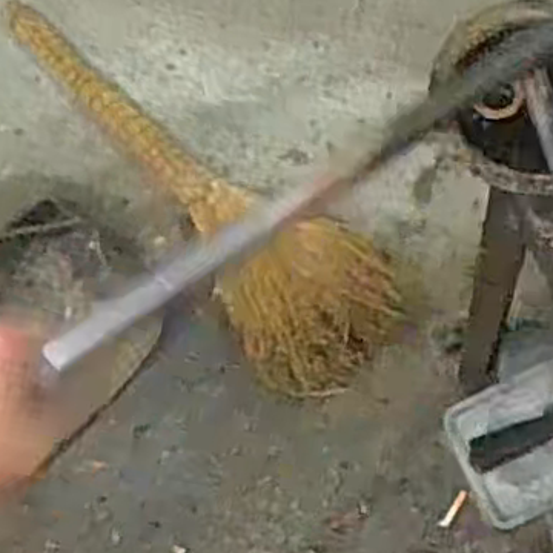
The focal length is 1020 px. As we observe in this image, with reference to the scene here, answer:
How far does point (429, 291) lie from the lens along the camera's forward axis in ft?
4.811

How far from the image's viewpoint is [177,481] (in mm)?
1385

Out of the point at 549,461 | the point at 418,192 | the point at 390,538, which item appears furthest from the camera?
the point at 418,192

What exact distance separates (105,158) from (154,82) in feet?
0.457

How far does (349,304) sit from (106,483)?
15.49 inches

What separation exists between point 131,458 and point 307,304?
309 millimetres

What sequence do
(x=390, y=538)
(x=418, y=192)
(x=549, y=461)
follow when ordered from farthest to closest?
(x=418, y=192) > (x=390, y=538) > (x=549, y=461)

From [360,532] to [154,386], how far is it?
1.098ft

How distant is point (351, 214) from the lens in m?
1.457

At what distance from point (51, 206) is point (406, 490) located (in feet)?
2.069

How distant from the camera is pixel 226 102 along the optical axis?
1497 mm

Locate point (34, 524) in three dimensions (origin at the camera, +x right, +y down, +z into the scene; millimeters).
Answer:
(-305, 315, 1360)

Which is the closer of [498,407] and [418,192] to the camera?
[498,407]

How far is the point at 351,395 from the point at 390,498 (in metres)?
0.143

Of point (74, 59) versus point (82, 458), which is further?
point (74, 59)

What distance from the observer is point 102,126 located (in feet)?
5.194

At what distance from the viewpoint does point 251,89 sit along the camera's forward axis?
1.517 metres

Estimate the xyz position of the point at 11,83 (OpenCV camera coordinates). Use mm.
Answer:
(-392, -289, 1576)

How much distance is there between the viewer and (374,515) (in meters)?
1.339

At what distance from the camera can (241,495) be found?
4.477ft

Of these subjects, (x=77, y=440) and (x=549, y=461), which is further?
(x=77, y=440)

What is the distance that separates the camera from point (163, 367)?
1.406m

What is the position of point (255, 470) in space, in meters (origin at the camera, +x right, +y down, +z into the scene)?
(-0.026, 0.255, 1.368)
